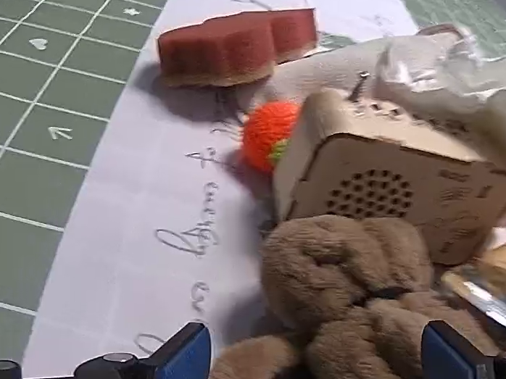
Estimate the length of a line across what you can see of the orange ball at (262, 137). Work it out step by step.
True span ~ 4.1 cm
Endpoints: (249, 166), (280, 100)
Span in pixels = sqrt((280 - 249)**2 + (166 - 100)**2) = 73 px
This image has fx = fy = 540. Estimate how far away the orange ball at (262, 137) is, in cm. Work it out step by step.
Depth = focal length * true span / span in pixels = 540 * 4.1 / 73 = 30.3 cm
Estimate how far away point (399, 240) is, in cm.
22.1
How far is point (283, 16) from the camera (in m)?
0.361
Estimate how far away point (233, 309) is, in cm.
23.1
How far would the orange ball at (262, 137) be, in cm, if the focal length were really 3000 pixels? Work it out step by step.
Depth = focal length * true span / span in pixels = 3000 * 4.1 / 73 = 168.5 cm
